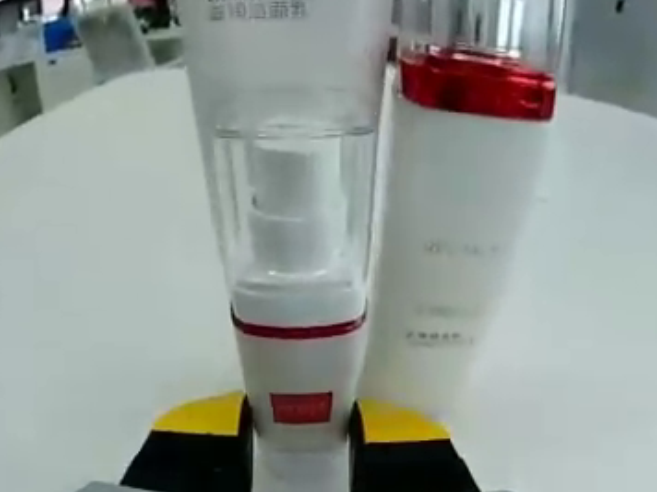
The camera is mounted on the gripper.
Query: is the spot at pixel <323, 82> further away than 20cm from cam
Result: no
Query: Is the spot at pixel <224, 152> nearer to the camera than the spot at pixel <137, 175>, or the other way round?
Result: the spot at pixel <224, 152>
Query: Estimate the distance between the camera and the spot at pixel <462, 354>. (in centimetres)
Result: about 11.6cm
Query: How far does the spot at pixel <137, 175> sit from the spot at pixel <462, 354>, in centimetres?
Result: about 31.2cm
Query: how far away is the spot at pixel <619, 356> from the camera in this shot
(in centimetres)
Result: about 16.4cm
